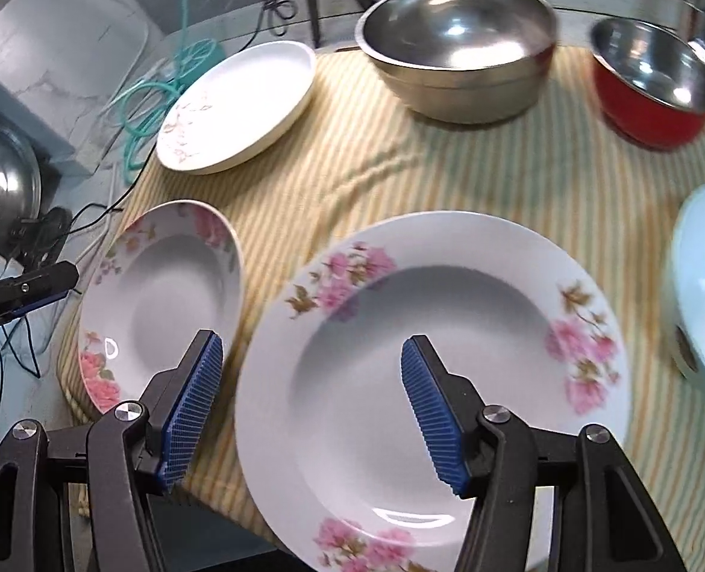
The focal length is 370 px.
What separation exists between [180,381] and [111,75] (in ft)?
2.100

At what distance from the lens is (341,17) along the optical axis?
416mm

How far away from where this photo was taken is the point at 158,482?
0.062m

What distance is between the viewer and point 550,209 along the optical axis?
20.2cm

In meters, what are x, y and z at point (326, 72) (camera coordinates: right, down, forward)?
(-0.021, -0.206, 0.320)

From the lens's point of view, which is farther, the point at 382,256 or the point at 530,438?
the point at 382,256

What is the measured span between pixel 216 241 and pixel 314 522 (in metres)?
0.189

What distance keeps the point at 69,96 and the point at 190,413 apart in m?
0.605

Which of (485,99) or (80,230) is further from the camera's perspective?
(80,230)

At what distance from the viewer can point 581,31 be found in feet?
0.934

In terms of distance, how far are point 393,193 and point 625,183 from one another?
16.2cm

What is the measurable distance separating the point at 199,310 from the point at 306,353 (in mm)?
103

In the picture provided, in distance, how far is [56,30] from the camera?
33.3 centimetres

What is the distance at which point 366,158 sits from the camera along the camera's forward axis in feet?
0.842

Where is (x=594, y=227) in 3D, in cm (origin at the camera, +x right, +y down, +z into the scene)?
(14.7, -3.0, 18.9)

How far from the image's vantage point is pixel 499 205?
0.214 metres

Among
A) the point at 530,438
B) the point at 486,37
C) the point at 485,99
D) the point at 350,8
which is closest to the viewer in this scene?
the point at 530,438

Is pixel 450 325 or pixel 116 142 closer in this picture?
pixel 450 325

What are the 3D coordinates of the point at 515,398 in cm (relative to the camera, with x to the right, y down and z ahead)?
(7.9, 5.5, 16.2)

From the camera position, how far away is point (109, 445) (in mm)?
60

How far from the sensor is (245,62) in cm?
33.9

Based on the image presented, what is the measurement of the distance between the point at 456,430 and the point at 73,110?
0.650m

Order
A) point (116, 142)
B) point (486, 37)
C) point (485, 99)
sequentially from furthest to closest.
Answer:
point (116, 142)
point (486, 37)
point (485, 99)
